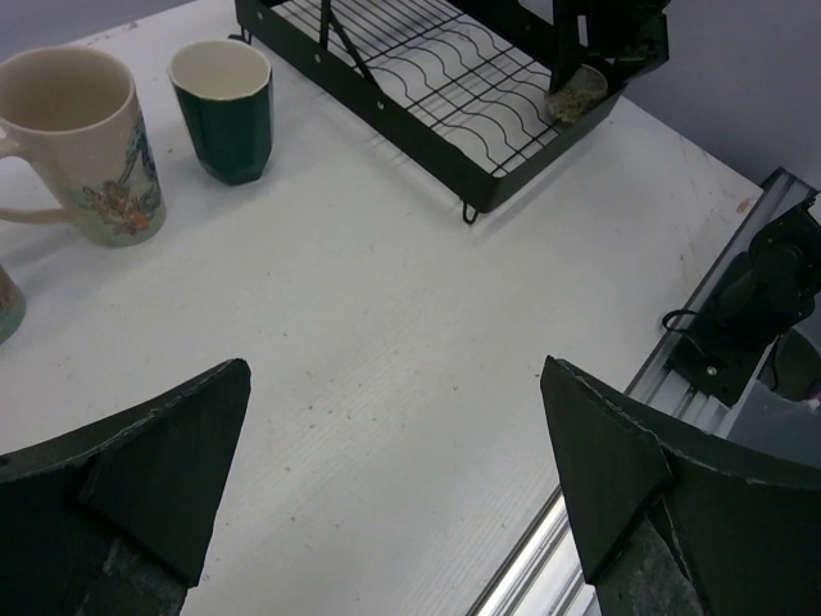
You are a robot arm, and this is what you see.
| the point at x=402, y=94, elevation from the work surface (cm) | 1.7 |
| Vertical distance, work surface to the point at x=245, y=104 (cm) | 10.4 |
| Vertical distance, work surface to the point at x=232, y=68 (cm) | 9.4 |
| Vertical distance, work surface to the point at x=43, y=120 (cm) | 10.1 |
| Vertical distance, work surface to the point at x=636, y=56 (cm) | 13.0 |
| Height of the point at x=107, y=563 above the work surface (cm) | 30.2 |
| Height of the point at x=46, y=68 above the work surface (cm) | 12.7 |
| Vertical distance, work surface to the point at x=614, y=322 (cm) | 0.0 |
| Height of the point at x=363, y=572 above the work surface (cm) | 0.0 |
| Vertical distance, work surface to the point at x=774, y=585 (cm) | 33.6 |
